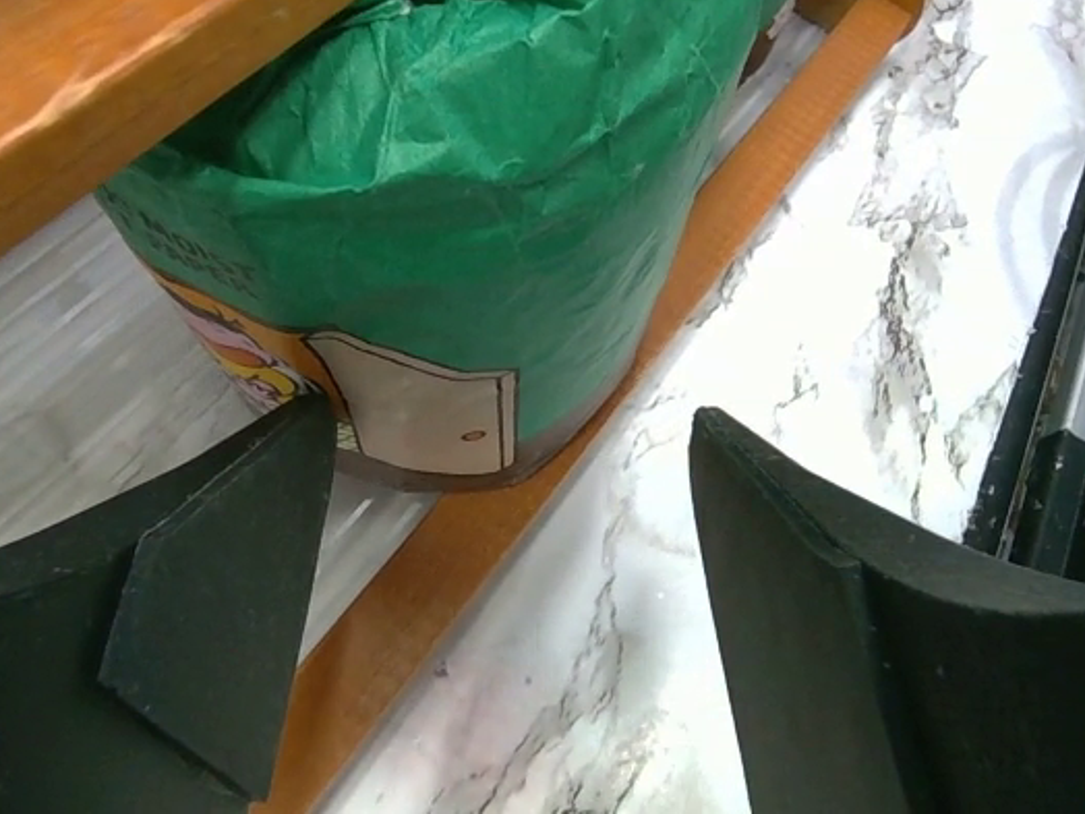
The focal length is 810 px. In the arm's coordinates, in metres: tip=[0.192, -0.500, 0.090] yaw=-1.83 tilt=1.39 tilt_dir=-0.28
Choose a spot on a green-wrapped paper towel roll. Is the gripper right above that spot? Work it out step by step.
Green-wrapped paper towel roll: at (454, 172)
Where the gripper would land: (507, 429)
Gap right in the picture ~ -0.014 m
Gap up in the picture ~ -0.004 m
Picture right, in the arm's axes = (cos(yaw), sin(yaw)) = (cos(-1.83), sin(-1.83)) = (-0.256, -0.967)
Picture up, in the arm's axes = (-sin(yaw), cos(yaw)) = (0.967, -0.256)
Move = gap right * picture right + gap up * picture up = -0.014 * (-0.256, -0.967) + (-0.004) * (0.967, -0.256) = (0.000, 0.015) m
Goal = tip + move = (0.192, -0.500) + (0.000, 0.015) = (0.192, -0.485) m
Distance to move = sqrt(0.000**2 + 0.015**2) = 0.015 m
Lined up (within 0.02 m)? 0.015 < 0.02, so yes
